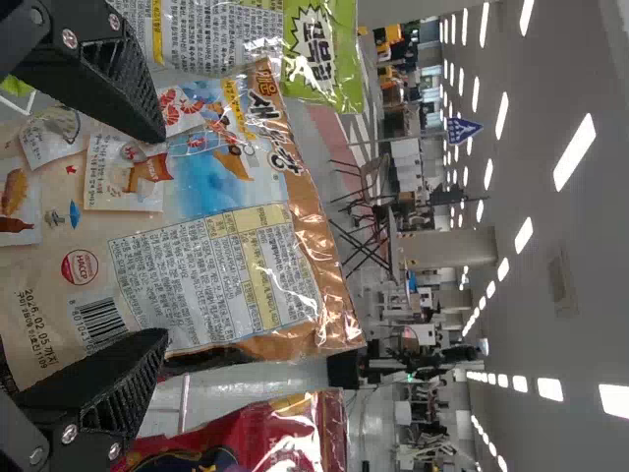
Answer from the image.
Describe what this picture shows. A sideways view shows black gripper fingers in front of shiny snack packages with Korean writing, with a large, brightly lit indoor space full of tables and equipment behind them.
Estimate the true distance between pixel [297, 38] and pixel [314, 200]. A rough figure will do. 5 inches
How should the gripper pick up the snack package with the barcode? Grip it gently but firmly, since the soft plastic can crumple or slip and its contents may get crushed.
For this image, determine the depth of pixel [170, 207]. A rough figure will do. 7 inches
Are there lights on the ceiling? Yes, there are rows of bright lights on the ceiling.
